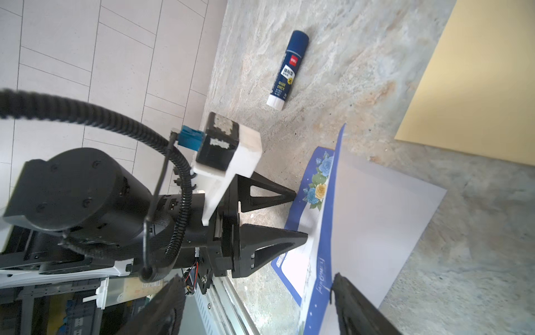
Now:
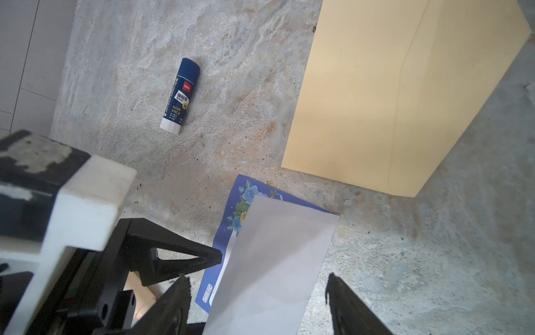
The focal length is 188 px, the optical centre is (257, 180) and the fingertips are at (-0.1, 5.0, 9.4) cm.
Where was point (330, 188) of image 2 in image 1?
[481, 171]
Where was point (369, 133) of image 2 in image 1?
out of view
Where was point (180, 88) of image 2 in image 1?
[287, 63]
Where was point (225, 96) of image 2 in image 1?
[333, 61]
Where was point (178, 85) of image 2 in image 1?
[285, 60]
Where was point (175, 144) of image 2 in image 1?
[278, 120]
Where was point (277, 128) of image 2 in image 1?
[396, 89]
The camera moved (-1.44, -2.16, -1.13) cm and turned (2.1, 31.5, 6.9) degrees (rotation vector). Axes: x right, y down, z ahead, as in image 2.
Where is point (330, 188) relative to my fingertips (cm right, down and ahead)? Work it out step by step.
Same point in image 1: (481, 171)
Lens distortion: small
Corrected for the turn = (481, 171) rotated by (-2.1, -31.5, -6.9) degrees = (319, 167)
Disparity in y = 167 - 188 = -21 px
Pixels from centre = 167 - 180 = -13 px
Depth = (focal length * move down - pixels from centre * move ahead) / disparity = (188 * (-2.16) - (-13) * (-1.13)) / (-21) = (-406.08 - 14.69) / (-21) = -420.77 / (-21) = 20.0 cm
Right of the camera = (x - centre x) * depth / focal length = (330 - 257) * 20.0 / 188 = 7.8 cm
Down from the camera = (y - centre y) * depth / focal length = (188 - 180) * 20.0 / 188 = 0.9 cm
Offset = (right, down, depth) - fingertips = (7.8, 0.9, 20.0) - (-0.1, 5.0, 9.4) = (7.9, -4.1, 10.6) cm
Between the fingers? no
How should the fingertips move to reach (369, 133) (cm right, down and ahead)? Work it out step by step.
Same point in image 1: out of view, so can't triangulate
Depth by eye: about 18.5 cm
Right of the camera: about 11.0 cm
Down from the camera: about -4.3 cm
Offset = (right, down, depth) - fingertips = (11.0, -4.3, 18.5) - (-0.1, 5.0, 9.4) = (11.1, -9.3, 9.1) cm
Between the fingers? no
